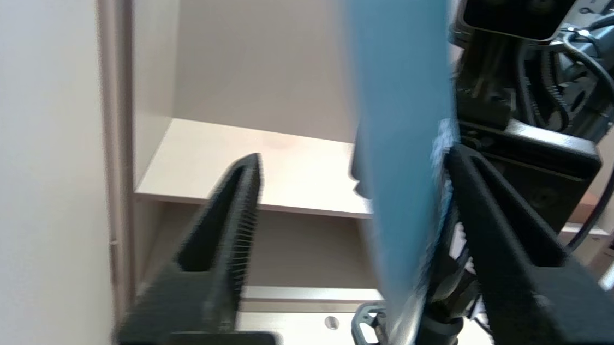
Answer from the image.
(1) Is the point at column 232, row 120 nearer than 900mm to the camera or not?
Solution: no
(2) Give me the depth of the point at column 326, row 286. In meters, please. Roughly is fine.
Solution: 1.18m
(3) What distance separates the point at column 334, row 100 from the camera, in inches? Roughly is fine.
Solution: 48in
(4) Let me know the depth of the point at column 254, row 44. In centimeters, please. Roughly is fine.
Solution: 108cm
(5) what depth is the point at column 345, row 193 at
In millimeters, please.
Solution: 1061mm
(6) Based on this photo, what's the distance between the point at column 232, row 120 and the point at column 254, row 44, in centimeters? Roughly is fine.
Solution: 26cm
